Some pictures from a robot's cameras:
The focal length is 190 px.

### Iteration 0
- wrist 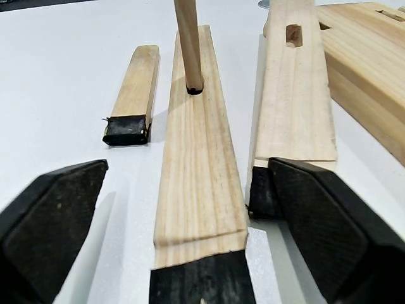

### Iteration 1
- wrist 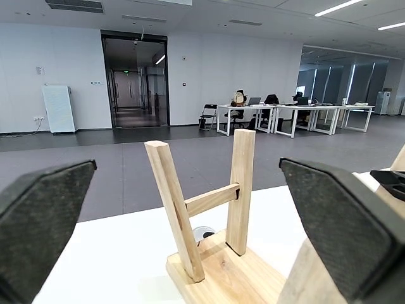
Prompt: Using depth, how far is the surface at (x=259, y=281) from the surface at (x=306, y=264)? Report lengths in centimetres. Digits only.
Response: 13.9

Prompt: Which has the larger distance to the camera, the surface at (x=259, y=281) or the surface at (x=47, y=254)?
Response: surface at (x=259, y=281)

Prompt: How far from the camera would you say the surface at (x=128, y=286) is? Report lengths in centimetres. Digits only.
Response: 31.0

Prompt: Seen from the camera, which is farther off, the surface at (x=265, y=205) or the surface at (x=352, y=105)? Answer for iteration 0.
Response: surface at (x=352, y=105)

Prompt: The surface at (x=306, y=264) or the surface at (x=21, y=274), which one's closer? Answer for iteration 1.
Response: surface at (x=21, y=274)

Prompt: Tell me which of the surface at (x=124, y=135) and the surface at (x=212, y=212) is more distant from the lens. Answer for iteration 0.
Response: surface at (x=124, y=135)

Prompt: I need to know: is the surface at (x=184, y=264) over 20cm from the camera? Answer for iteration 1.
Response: Yes

